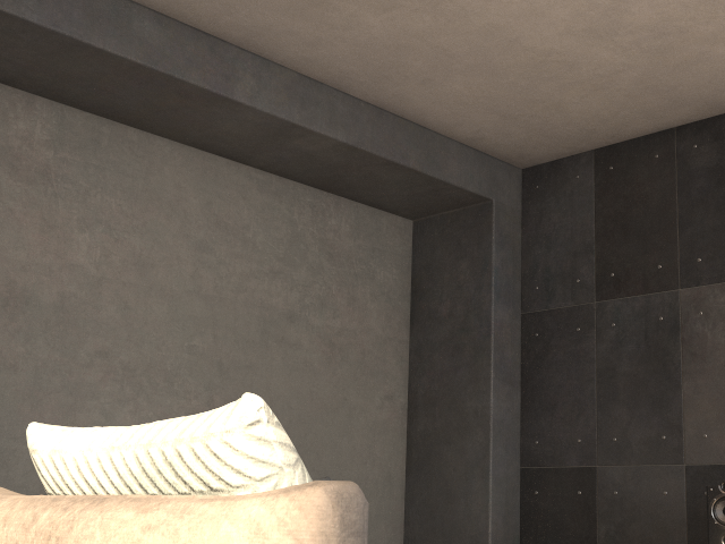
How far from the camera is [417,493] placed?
6601 millimetres

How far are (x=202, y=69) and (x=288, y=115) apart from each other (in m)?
0.57

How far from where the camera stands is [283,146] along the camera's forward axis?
5.84 metres

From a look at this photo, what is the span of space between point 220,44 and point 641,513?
3.51 meters

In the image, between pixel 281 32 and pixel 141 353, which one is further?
pixel 141 353

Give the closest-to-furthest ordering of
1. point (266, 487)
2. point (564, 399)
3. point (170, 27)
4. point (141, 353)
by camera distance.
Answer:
point (266, 487) → point (170, 27) → point (141, 353) → point (564, 399)

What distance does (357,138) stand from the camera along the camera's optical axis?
229 inches

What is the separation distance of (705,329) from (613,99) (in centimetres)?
142

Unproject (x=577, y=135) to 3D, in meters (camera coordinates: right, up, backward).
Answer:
(1.35, 0.85, -6.26)

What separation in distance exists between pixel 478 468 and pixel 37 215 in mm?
3036

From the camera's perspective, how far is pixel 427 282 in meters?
6.92

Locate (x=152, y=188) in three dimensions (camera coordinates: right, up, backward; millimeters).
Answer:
(-1177, 465, -5677)

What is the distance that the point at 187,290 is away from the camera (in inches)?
226

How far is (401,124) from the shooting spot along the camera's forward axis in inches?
240

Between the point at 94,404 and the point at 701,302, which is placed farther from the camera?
the point at 701,302

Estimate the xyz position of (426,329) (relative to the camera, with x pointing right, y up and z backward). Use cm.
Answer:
(44, -39, -684)

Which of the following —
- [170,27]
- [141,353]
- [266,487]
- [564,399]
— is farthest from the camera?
[564,399]

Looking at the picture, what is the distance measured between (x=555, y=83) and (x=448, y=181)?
105 cm

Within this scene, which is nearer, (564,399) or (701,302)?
(701,302)

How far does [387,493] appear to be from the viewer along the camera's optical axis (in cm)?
657

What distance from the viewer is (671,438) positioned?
5657 millimetres

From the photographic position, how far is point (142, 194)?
18.5ft

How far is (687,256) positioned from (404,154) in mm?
1779
